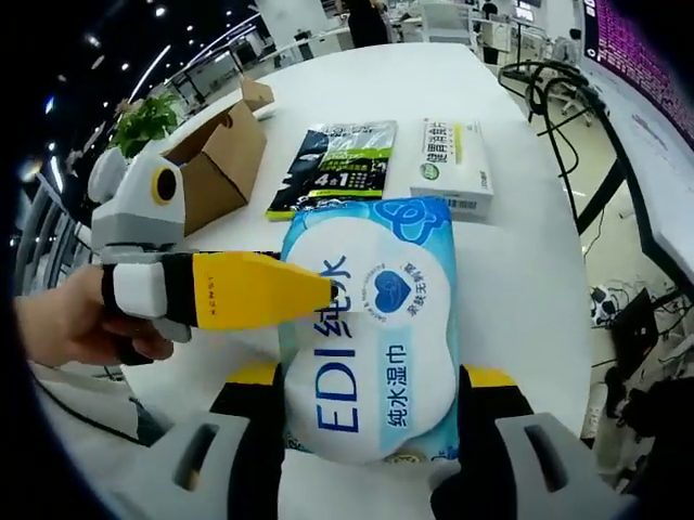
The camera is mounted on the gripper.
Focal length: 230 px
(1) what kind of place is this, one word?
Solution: Office
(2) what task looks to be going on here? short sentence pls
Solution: Someone seems to be using a hand-held gripper to handle packaged items on a table.
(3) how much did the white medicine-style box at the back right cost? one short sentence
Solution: Can't tell its price from the photo.
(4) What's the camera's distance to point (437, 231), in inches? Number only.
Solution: 3.8
